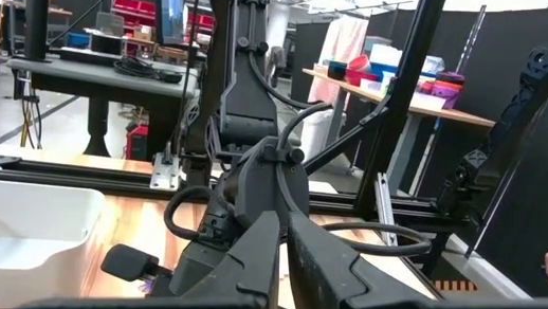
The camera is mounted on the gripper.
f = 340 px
In camera coordinates, point (511,131) has a depth of 680 mm.
Of point (304,83) and point (171,147), the lower depth value goes to point (171,147).
From the viewpoint of this photo, point (332,32) is 4151 mm away.
From the camera's viewpoint, the closer of point (80,222) and point (394,261) is point (80,222).
Judging by eye, point (92,279) is 393 mm from the camera.
